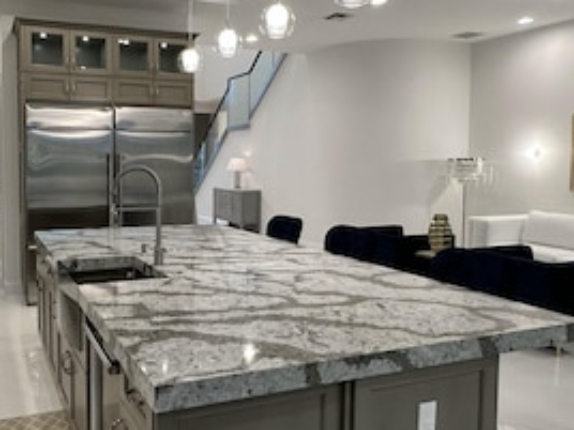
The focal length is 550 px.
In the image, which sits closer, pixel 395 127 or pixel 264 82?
pixel 395 127

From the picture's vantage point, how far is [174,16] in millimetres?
6020

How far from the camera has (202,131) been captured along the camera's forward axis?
12.1 m

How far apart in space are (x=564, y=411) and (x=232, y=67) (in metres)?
9.31

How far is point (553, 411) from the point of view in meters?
3.66

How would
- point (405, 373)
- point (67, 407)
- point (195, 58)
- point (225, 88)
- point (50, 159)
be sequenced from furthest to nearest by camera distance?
point (225, 88), point (50, 159), point (195, 58), point (67, 407), point (405, 373)

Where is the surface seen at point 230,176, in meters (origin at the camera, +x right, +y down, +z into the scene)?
(-1.25, -0.79, 10.90)

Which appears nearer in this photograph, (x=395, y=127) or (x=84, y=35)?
(x=84, y=35)

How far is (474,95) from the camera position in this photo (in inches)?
338

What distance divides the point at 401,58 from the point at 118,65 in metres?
4.27

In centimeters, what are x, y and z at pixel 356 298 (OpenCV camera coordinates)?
(24, 32, 227)

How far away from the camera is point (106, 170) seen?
5.37 meters

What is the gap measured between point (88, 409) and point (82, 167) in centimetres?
356

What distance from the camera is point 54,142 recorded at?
509cm

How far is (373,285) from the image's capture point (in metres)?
2.53

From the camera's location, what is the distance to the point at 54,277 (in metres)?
3.19

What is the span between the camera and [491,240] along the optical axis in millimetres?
7117

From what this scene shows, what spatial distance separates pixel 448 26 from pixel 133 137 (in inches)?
171

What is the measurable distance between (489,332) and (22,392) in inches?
113

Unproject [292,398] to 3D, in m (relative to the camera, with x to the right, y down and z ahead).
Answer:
(-0.01, 0.53, 1.63)

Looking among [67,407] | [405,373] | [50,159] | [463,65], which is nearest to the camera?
[405,373]

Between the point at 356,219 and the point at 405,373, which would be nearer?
the point at 405,373

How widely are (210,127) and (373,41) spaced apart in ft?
15.1
